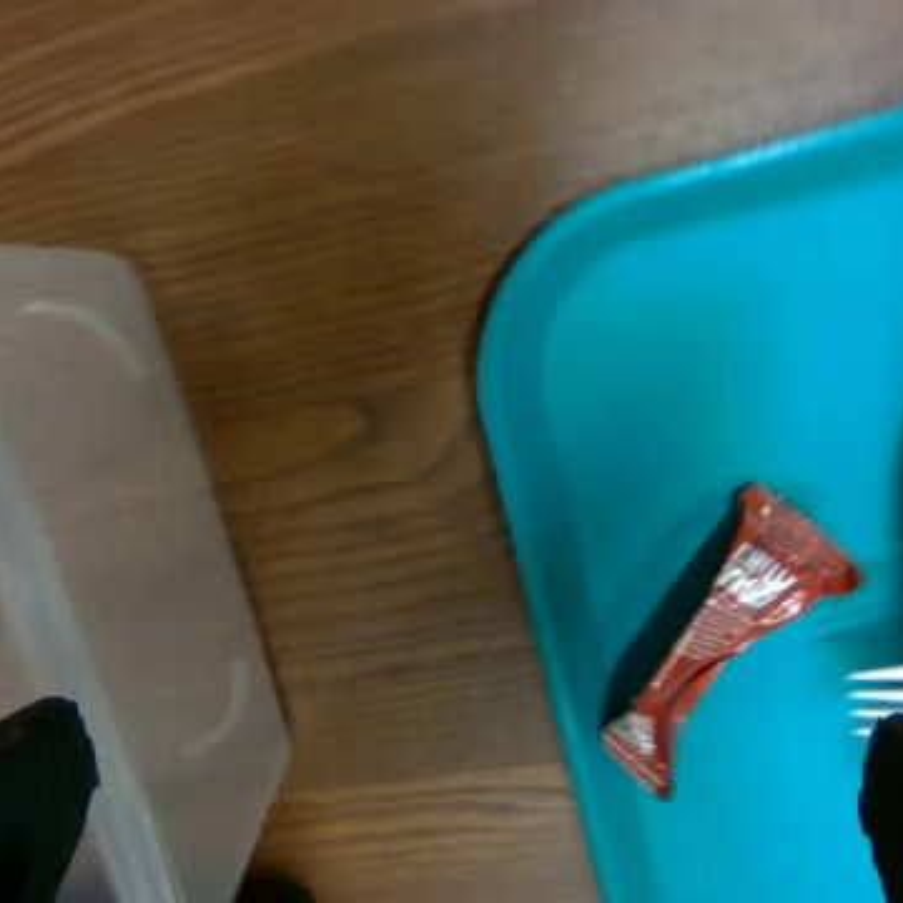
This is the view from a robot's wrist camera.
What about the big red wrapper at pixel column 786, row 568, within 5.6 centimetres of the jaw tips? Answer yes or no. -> No
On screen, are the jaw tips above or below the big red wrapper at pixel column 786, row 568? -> Below
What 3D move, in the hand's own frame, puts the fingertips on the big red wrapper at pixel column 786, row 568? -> 7.8 centimetres right, then 4.4 centimetres down, then 10.1 centimetres forward
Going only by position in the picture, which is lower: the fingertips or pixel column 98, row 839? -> Pixel column 98, row 839
